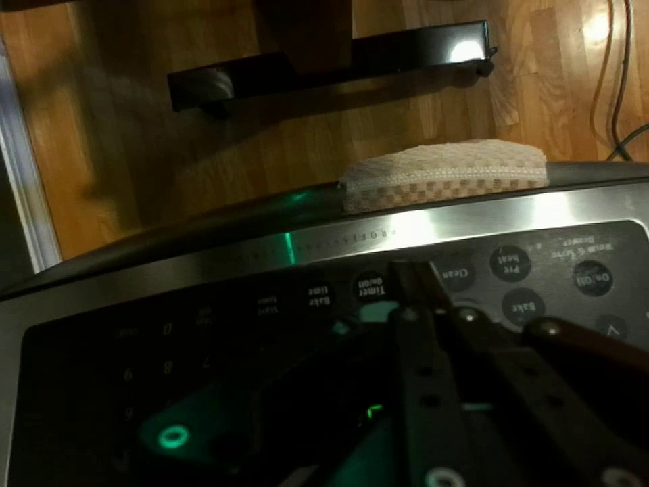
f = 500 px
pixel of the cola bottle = No cola bottle visible
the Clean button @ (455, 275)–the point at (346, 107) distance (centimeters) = 90.8
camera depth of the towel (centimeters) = 38.3
